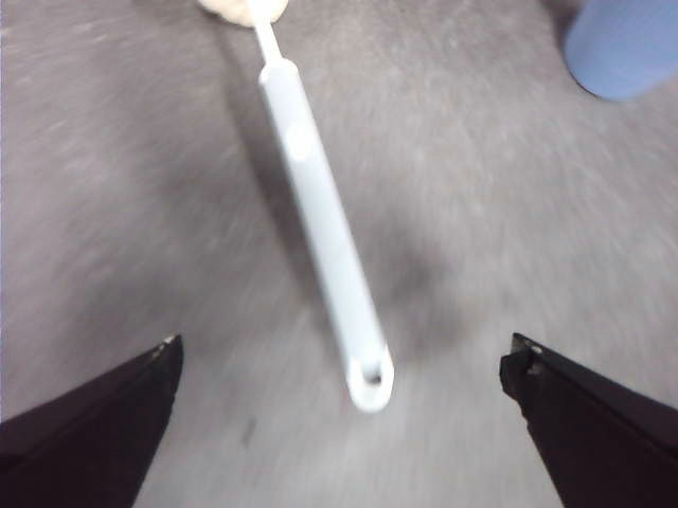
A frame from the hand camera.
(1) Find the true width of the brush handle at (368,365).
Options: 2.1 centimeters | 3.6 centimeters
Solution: 2.1 centimeters
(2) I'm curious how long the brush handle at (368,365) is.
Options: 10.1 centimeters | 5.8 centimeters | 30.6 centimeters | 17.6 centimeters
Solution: 17.6 centimeters
